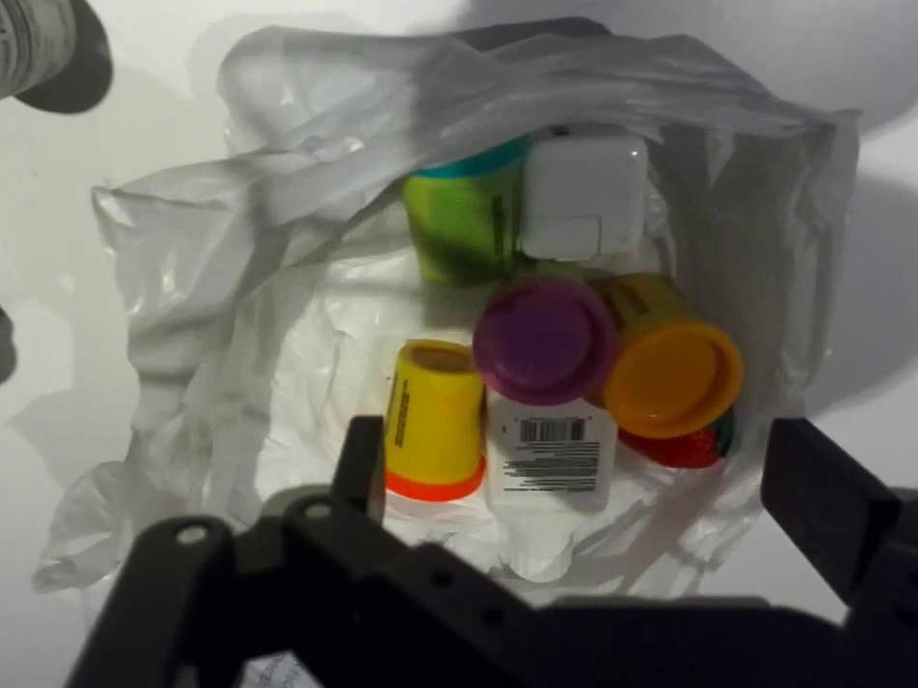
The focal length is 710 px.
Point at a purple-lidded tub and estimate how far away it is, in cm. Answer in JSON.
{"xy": [546, 341], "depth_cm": 25.4}
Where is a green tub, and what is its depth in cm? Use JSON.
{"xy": [463, 224], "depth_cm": 24.3}
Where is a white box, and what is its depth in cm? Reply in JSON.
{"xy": [587, 195], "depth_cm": 25.0}
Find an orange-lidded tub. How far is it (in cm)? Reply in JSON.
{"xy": [673, 377], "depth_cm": 26.0}
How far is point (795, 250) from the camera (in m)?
0.230
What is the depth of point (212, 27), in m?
0.249
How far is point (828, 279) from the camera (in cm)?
23.1
